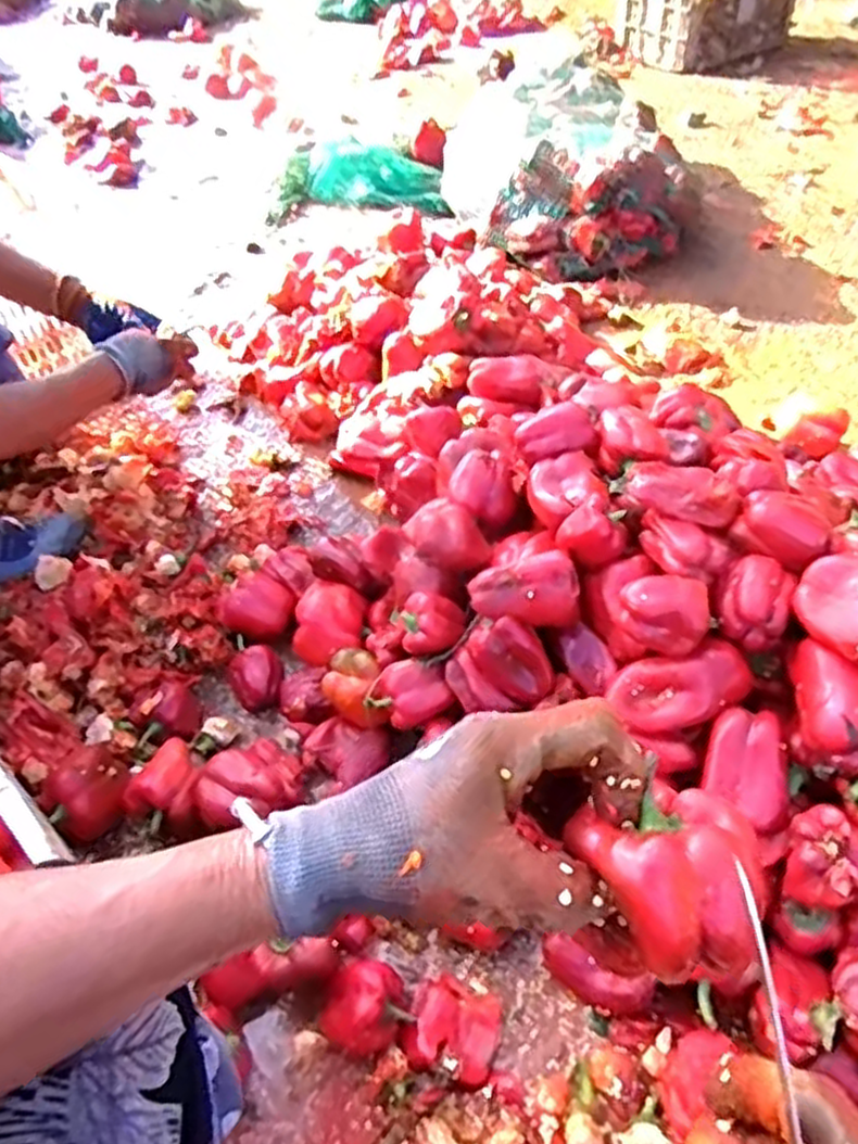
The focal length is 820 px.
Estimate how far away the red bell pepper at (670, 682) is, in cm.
66.2
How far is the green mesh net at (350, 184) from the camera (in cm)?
125.2
